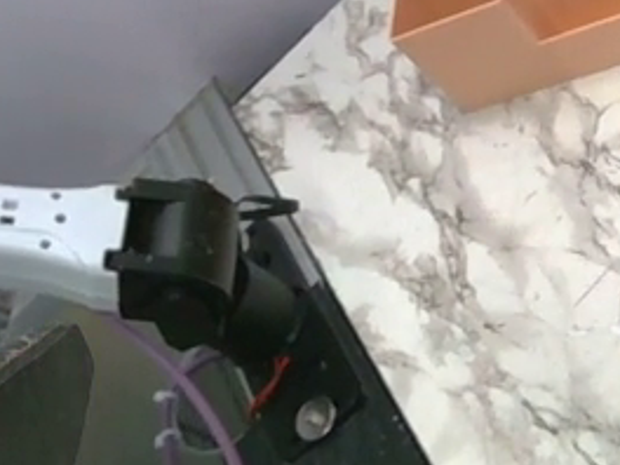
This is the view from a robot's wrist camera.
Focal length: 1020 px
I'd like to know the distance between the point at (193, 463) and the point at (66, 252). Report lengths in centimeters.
Best guess: 19.9 cm.

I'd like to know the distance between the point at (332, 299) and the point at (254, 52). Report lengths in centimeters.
Best guess: 30.0 cm.

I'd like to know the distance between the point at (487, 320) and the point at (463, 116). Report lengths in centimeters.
Best guess: 16.1 cm.

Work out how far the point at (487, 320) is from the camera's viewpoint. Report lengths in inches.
The camera is 23.9 in from the point at (487, 320).

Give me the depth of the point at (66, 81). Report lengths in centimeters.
The point at (66, 81) sits about 86.9 cm away.

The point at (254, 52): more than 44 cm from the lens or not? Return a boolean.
true

